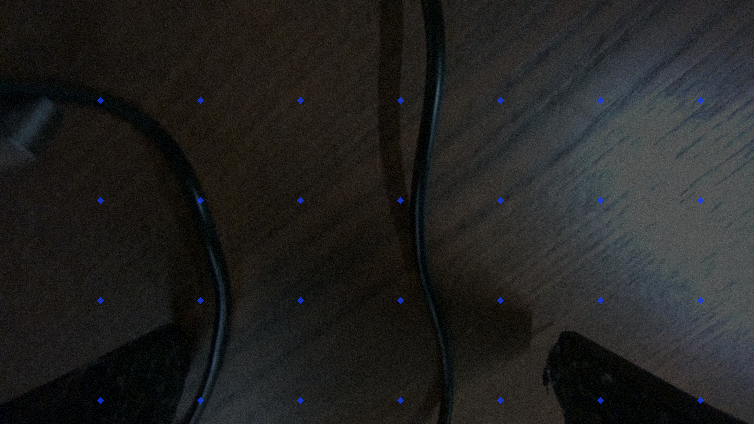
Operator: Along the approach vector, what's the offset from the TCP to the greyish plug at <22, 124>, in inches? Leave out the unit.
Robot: 0.3
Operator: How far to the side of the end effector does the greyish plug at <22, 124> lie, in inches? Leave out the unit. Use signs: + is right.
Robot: -2.9
